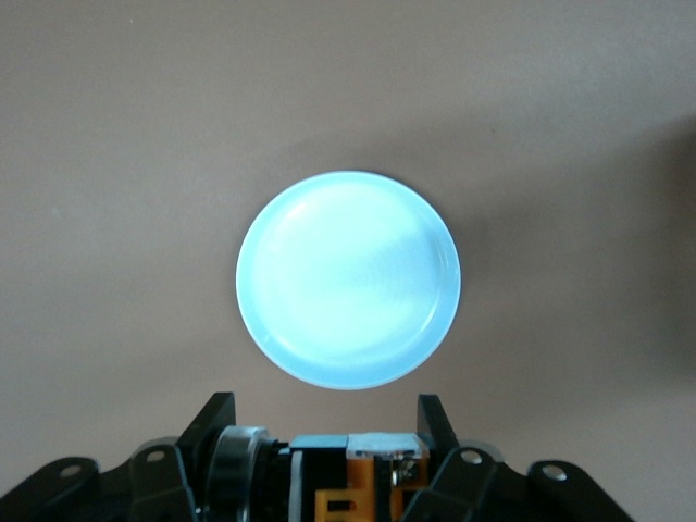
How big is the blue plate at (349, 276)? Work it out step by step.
Physical size ≈ 18.6 cm
Edges: (270, 358), (426, 202)
Size in the image = √((426 - 270)² + (358 - 202)²) = 221 px
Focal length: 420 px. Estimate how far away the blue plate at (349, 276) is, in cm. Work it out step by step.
Distance from the camera = focal length × physical size / size in the image = 420 × 18.6 / 221 = 35.3 cm
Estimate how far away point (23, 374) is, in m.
0.380
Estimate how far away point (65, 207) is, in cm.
34.8
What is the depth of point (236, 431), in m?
0.133
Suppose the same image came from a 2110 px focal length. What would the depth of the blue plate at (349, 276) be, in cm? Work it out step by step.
Distance from the camera = focal length × physical size / size in the image = 2110 × 18.6 / 221 = 177.6 cm
